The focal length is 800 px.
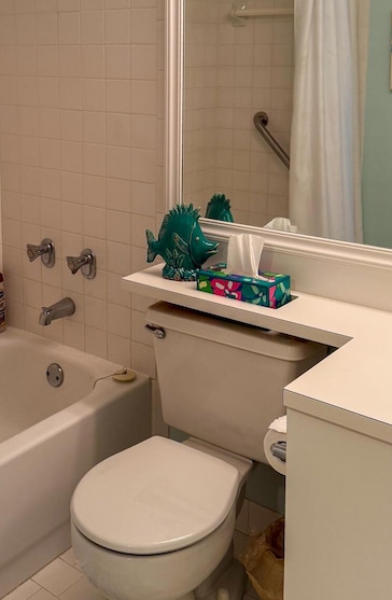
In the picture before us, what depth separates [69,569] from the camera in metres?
2.26

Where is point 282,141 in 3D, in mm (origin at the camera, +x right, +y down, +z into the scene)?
(216, -396, 2047)

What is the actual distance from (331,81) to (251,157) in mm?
280

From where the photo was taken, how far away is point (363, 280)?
192 cm

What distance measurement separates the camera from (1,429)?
272 cm

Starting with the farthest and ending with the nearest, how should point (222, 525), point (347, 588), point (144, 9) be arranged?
point (144, 9) > point (222, 525) > point (347, 588)

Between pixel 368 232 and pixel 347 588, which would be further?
pixel 368 232

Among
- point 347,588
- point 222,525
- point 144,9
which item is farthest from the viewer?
point 144,9

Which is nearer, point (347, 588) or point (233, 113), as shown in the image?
point (347, 588)

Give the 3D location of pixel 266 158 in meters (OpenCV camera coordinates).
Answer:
(0.18, -0.36, 2.08)

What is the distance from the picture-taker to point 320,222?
6.51 feet

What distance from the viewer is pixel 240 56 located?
2.09m

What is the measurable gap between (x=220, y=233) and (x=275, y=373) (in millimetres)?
465

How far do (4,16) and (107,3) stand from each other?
0.46 m

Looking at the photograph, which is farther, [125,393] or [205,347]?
[125,393]

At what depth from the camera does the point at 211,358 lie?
2.03 metres

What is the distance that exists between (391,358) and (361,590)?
45cm

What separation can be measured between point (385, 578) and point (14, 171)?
1.80 m

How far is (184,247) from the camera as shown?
2.08 m

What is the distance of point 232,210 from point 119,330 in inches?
23.4

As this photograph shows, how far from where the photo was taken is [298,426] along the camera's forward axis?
4.98 feet

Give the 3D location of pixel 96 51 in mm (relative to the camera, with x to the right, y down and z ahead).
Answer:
(-292, -726, 2352)

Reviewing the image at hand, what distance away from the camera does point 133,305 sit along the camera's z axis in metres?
2.46
